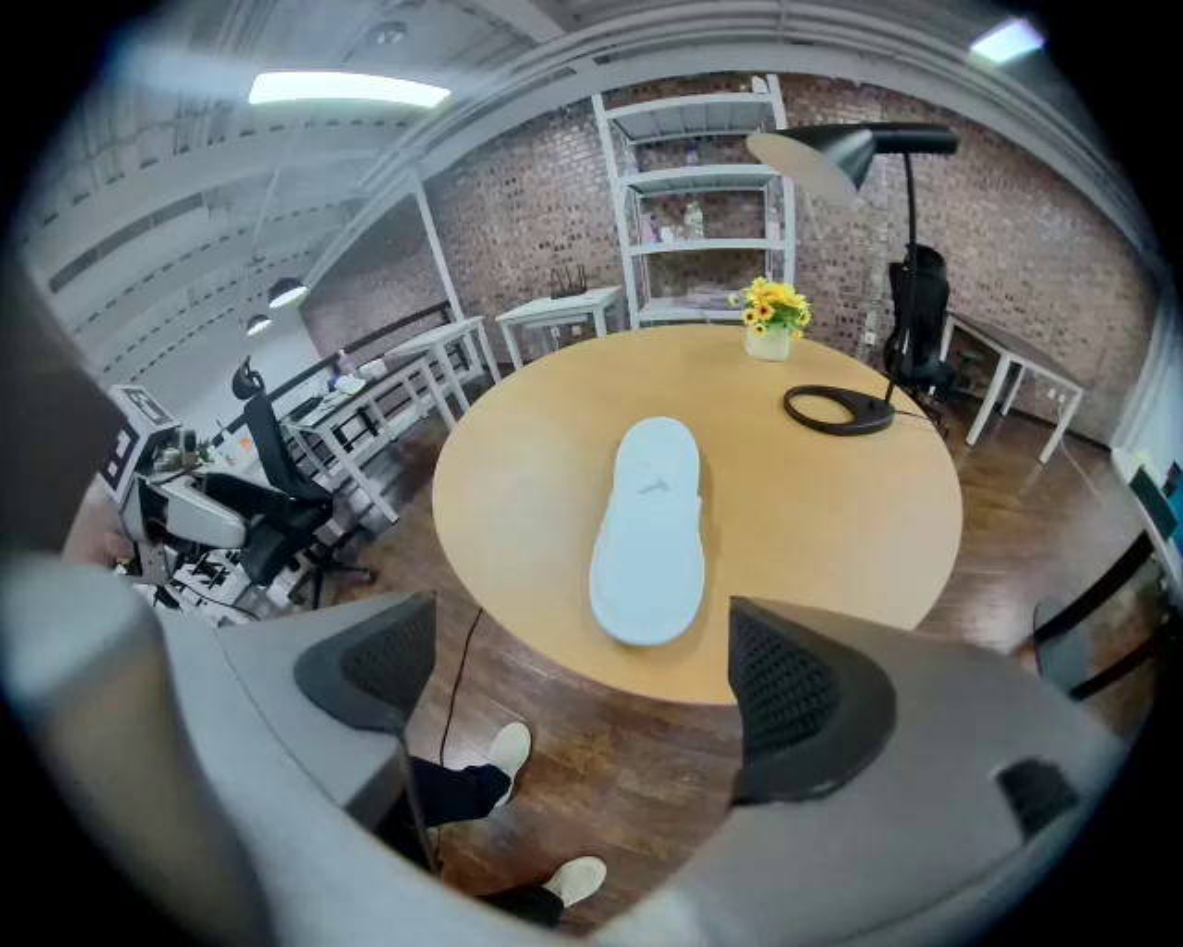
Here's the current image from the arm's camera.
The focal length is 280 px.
The distance from the camera to the slipper comes out to 0.270 m.
Measured across, the slipper comes to 0.099 m.
